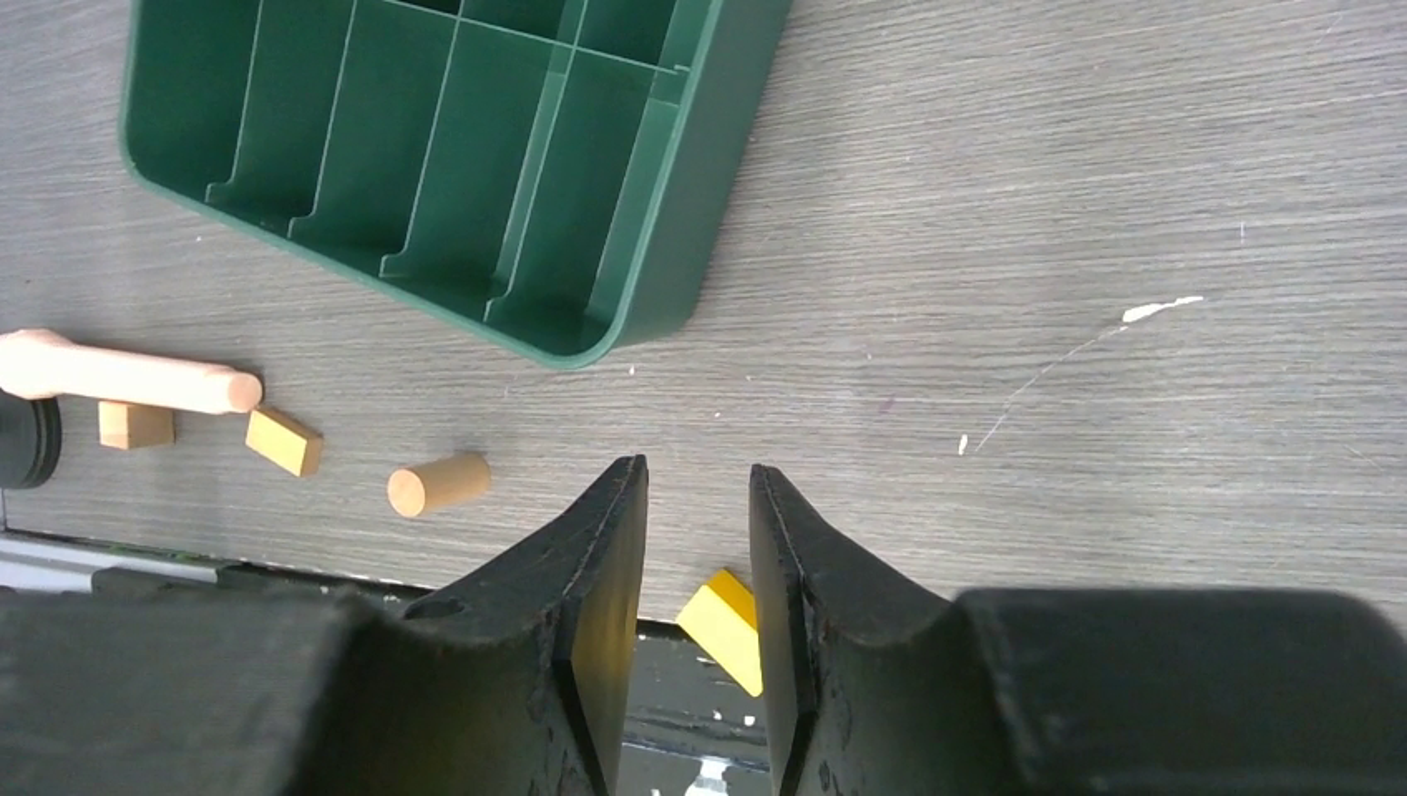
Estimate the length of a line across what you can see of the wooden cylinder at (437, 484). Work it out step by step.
Real size ≈ 5.4 cm
Endpoints: (387, 498), (489, 470)
Apparent size = √((489 - 387)² + (498 - 470)²) = 106 px
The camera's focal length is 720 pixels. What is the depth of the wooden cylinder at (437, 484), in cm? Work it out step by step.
Depth = focal length · real size / apparent size = 720 · 5.4 / 106 = 36.7 cm
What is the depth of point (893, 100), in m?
0.300
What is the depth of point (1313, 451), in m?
0.258
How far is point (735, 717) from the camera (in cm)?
35.5
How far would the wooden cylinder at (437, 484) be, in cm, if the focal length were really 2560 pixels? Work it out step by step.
Depth = focal length · real size / apparent size = 2560 · 5.4 / 106 = 130.4 cm
